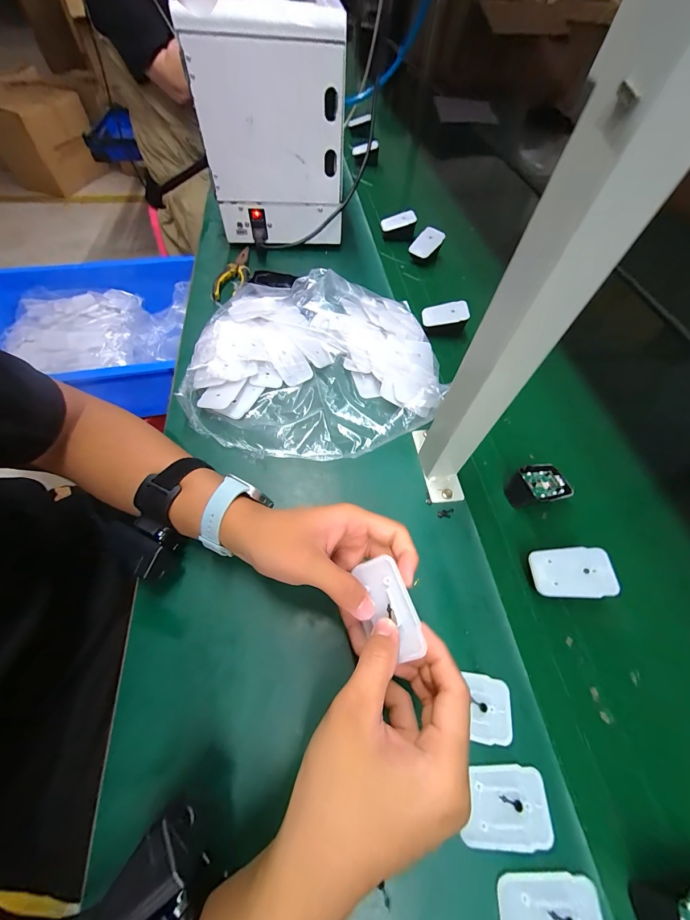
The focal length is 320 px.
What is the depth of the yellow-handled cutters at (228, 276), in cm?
55.8
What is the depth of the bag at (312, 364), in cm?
43.5
